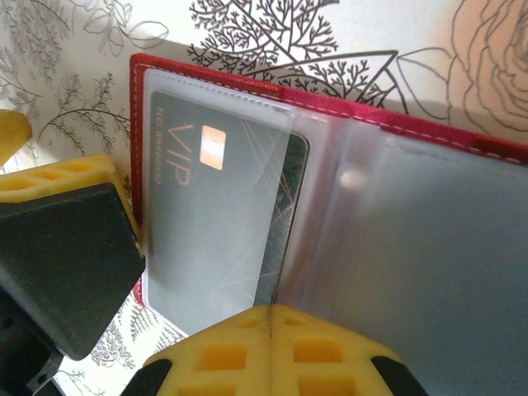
> Relative to the gripper, how far over to the left or right is the grey credit card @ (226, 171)?
Left: 0.012 m
> How much lateral travel brings the tool tip in line with the card holder @ (376, 220)?
Right: 0.024 m
> In the direction the gripper is pointing, how far off is the grey credit card?
0.017 m
